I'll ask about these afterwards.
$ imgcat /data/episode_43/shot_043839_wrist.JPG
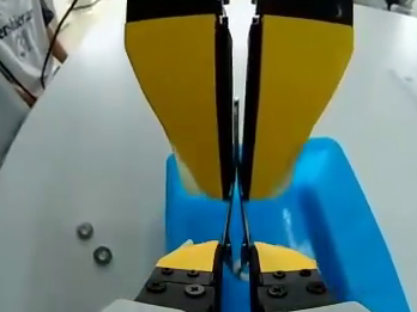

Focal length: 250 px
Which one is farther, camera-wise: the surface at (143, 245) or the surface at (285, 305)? the surface at (143, 245)
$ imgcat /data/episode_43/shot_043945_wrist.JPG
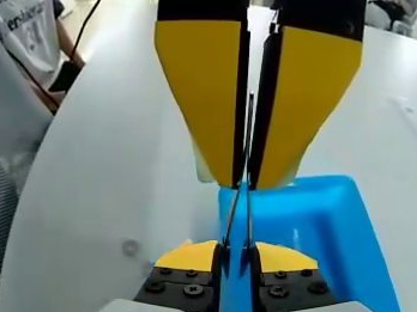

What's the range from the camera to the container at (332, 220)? Estimated at 0.220 m.
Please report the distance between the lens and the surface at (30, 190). It's 0.238 m away.
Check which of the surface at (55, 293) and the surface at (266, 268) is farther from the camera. The surface at (55, 293) is the farther one.
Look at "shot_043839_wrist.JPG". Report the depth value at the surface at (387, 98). Its depth is about 0.283 m.
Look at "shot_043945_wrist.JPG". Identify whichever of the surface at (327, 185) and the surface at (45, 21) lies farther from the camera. It would be the surface at (45, 21).
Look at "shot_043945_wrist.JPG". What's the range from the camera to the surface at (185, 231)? Somewhere near 0.225 m.
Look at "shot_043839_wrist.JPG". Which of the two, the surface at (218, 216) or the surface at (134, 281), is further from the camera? The surface at (218, 216) is further.
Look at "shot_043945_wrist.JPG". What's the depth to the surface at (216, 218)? It's roughly 0.235 m from the lens.
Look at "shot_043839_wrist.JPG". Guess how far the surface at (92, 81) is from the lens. I'd say 0.333 m.
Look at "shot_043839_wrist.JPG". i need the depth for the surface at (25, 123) About 0.278 m.
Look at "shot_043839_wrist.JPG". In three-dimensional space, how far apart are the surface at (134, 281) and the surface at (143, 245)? Roughly 0.029 m.
